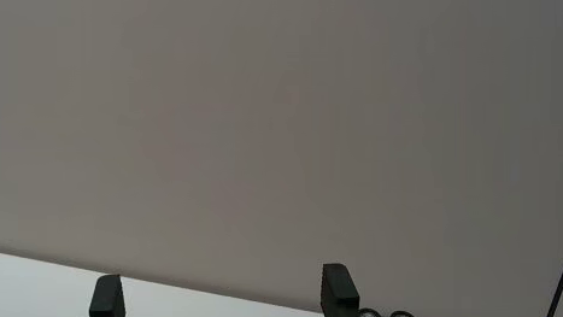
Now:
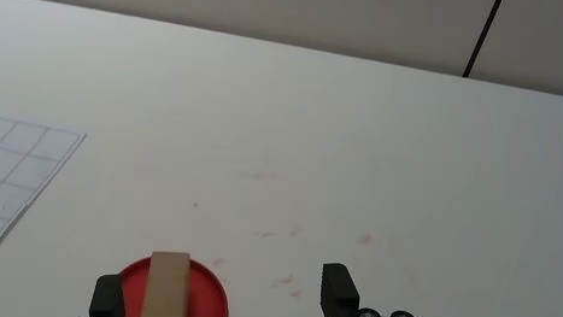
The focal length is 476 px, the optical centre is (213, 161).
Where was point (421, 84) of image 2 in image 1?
out of view
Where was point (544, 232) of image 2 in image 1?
out of view
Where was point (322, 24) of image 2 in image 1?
[380, 298]
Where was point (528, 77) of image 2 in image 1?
out of view
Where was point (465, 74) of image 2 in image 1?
out of view
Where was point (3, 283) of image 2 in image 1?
out of view
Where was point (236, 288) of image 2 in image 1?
out of view
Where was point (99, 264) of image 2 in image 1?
out of view
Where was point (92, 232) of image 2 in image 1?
out of view
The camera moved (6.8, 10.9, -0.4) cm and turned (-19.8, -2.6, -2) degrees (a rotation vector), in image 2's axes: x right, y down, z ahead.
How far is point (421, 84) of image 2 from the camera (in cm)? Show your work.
Same point in image 1: out of view, so can't triangulate
Depth: about 41.8 cm
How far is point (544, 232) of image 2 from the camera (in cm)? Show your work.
Same point in image 1: out of view, so can't triangulate
Depth: about 30.6 cm
